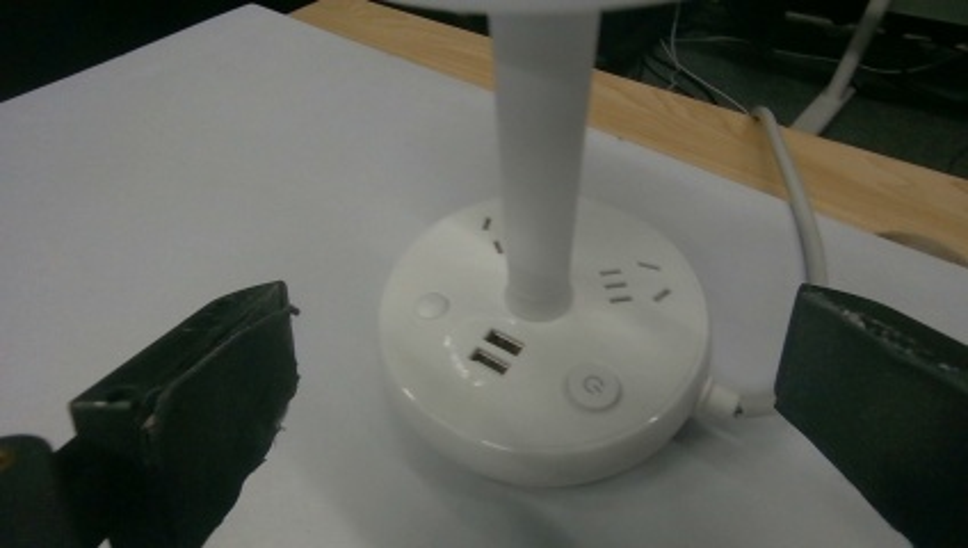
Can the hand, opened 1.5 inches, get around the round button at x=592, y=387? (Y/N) Y
